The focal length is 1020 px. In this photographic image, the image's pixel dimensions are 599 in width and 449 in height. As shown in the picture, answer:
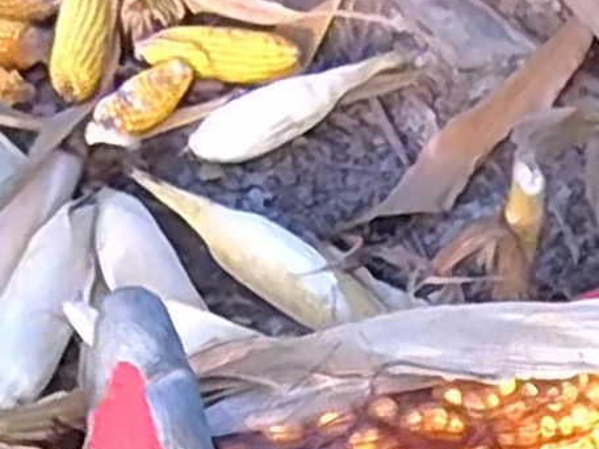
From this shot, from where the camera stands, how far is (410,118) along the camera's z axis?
3.595ft

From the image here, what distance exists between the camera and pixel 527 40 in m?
1.090

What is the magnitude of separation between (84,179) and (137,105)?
9.2 cm

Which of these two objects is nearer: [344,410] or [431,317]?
[344,410]

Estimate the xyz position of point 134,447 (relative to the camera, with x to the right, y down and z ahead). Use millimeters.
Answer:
(-38, 51, 237)

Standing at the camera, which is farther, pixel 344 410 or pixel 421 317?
pixel 421 317

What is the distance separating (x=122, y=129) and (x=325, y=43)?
0.247m

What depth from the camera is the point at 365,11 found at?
1164 mm

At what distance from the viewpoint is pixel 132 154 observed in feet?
3.533

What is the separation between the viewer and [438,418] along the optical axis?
281 mm

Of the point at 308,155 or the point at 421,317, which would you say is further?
the point at 308,155

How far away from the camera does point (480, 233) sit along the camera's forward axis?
0.772 meters

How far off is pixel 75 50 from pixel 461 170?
426 millimetres

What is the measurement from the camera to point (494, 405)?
296 mm

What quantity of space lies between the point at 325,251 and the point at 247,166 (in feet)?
0.608

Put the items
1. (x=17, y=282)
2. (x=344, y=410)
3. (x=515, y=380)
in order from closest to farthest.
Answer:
(x=344, y=410), (x=515, y=380), (x=17, y=282)

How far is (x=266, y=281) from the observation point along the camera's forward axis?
91.0 centimetres

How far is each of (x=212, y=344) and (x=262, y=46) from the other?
428 mm

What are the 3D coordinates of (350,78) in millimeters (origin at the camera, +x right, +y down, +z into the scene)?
(53, -150, 1079)

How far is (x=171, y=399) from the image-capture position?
9.50 inches

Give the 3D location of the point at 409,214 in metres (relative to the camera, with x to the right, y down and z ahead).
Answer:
(0.107, -0.010, 1.002)

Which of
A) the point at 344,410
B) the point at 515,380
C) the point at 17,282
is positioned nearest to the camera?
the point at 344,410

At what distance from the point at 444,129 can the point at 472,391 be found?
773 millimetres
